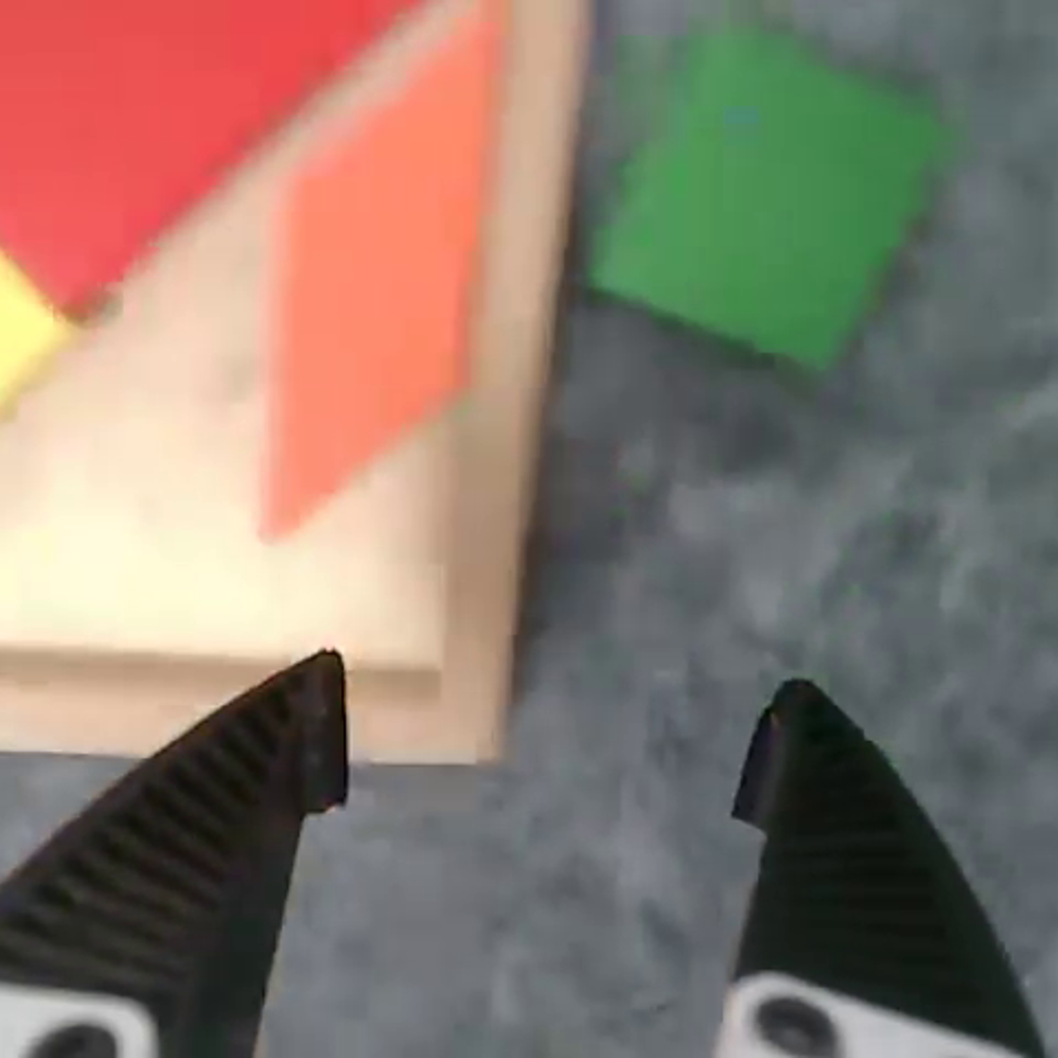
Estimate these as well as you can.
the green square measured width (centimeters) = 3.6
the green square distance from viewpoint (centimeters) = 13.1
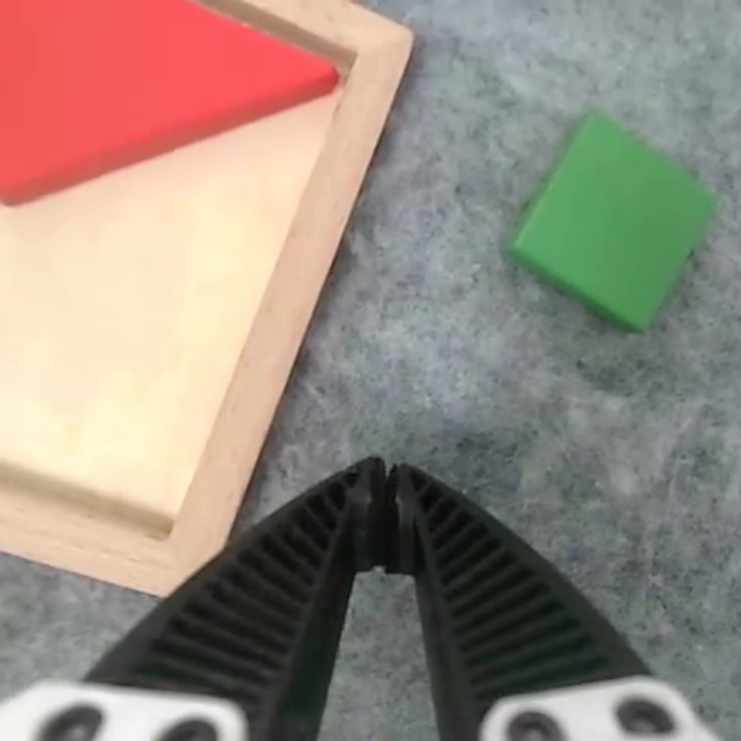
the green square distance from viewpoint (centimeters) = 15.3
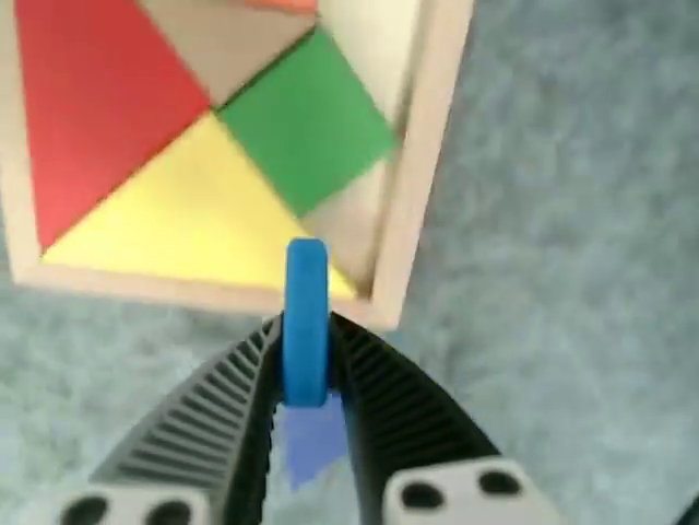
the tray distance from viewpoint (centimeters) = 14.1
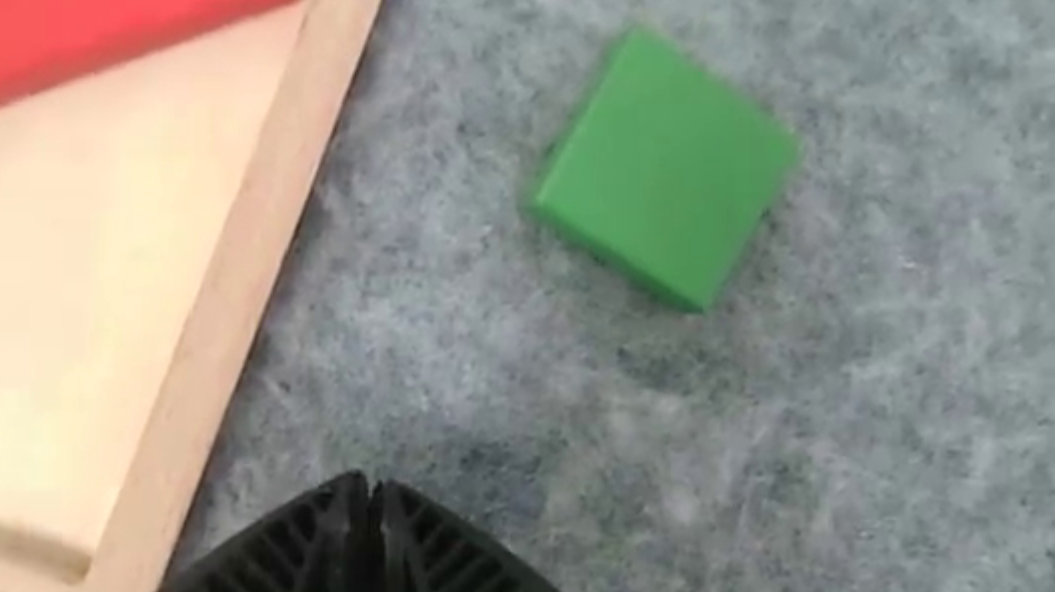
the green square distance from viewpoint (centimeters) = 15.2
